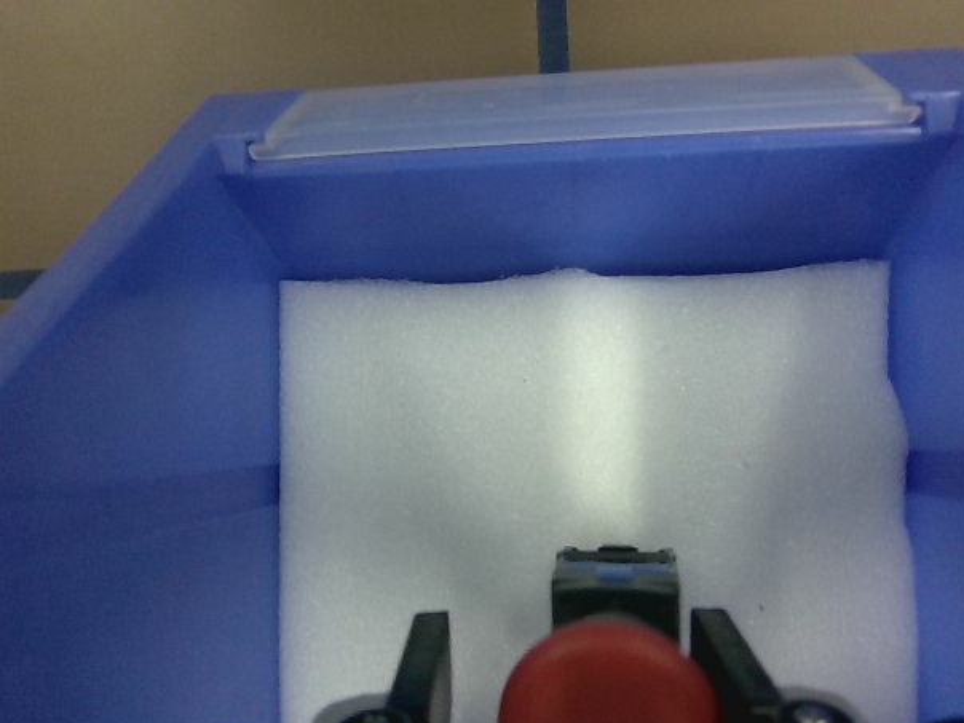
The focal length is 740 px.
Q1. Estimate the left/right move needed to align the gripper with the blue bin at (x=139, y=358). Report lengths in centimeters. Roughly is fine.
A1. 9 to the left

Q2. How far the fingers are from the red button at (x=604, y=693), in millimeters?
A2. 24

